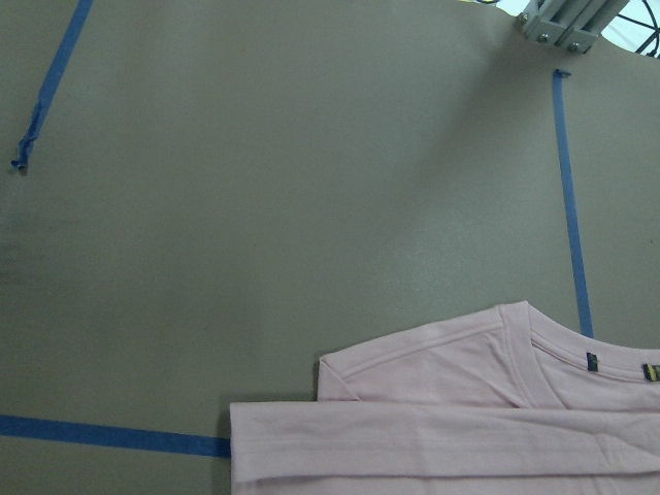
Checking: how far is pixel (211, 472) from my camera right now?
260 mm
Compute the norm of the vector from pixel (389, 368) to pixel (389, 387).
11 mm
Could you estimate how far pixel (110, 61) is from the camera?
346 mm
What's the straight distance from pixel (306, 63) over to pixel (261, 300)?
200 mm
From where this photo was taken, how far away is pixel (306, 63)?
384 mm
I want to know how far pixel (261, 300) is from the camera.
303 mm
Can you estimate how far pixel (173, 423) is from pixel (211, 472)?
34 mm
